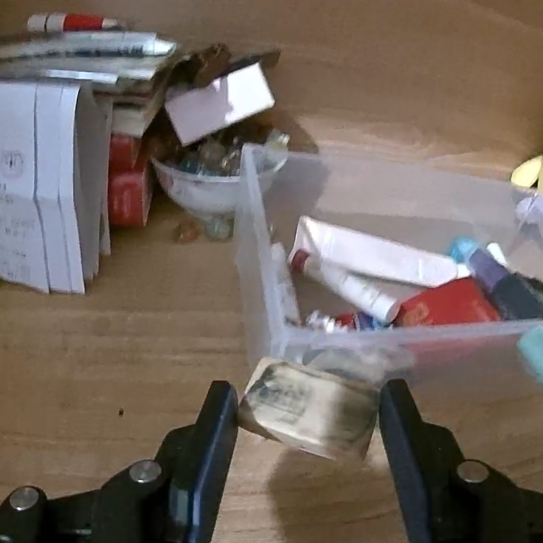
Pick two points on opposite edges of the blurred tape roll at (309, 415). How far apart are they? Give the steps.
True size ~ 2.4 cm
Edges: (298, 449), (319, 370)
Size in pixels = sqrt((319 - 298)**2 + (449 - 370)**2) = 82 px
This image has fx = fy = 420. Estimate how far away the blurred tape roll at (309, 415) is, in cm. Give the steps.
Depth = focal length * true size / size in pixels = 420 * 2.4 / 82 = 12.3 cm
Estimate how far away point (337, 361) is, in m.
0.16
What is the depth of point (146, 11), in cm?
26.6
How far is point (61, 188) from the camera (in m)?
0.19
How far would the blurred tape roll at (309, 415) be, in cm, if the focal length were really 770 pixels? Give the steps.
Depth = focal length * true size / size in pixels = 770 * 2.4 / 82 = 22.5 cm
